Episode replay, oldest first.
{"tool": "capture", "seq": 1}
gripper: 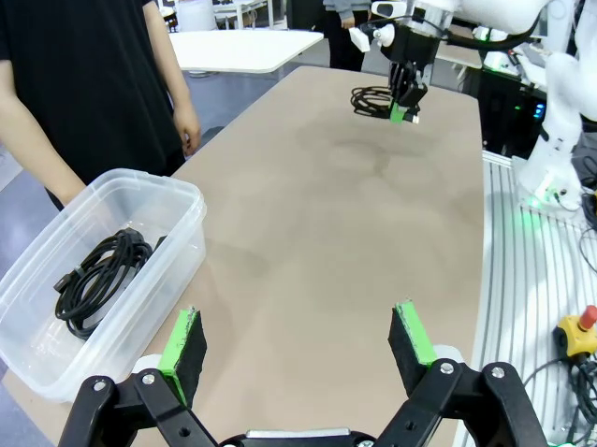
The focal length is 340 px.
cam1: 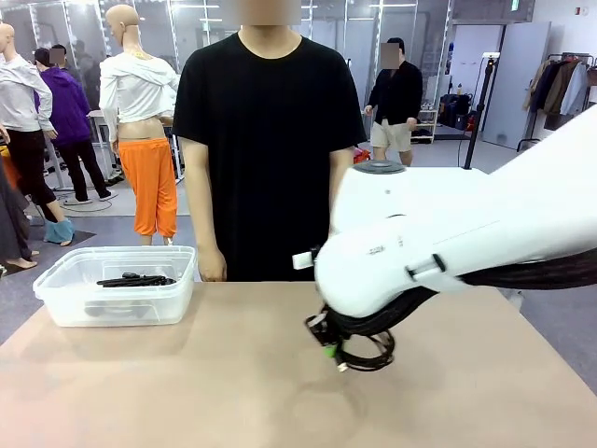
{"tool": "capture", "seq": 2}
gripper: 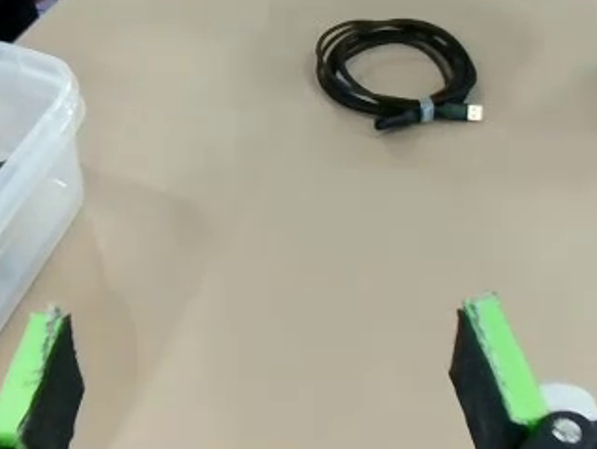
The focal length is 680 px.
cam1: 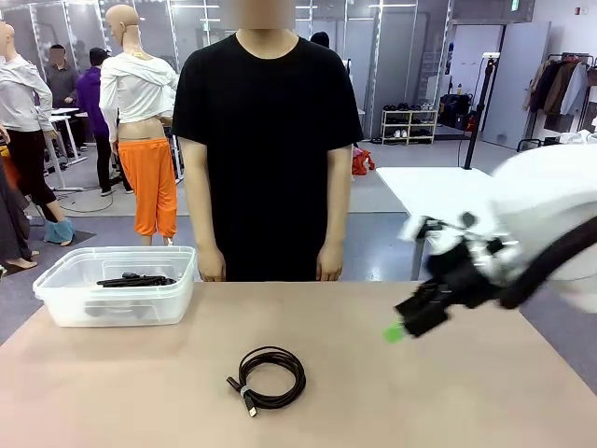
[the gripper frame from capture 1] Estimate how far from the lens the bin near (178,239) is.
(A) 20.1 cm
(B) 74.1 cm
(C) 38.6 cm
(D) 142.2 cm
C
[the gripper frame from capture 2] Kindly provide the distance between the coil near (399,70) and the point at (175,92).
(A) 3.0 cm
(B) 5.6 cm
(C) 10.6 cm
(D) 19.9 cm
D
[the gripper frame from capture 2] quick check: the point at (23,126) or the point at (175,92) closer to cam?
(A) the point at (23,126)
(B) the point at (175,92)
A
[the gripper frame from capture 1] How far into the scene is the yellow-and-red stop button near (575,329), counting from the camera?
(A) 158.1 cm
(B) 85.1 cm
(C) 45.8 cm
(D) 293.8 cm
C
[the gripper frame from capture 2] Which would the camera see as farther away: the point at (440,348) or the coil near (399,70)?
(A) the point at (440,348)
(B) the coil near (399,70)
B
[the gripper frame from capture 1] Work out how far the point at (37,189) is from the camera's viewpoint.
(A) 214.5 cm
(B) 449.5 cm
A
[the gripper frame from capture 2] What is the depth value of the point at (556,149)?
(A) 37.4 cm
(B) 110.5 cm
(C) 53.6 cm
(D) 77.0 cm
C
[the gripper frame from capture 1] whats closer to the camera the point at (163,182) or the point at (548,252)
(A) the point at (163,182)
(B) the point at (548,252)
A
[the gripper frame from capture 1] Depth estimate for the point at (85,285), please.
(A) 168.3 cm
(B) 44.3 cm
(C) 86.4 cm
B
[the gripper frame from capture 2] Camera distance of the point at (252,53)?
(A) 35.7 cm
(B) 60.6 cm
B
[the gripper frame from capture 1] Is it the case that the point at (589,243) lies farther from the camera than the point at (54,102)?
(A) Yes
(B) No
A
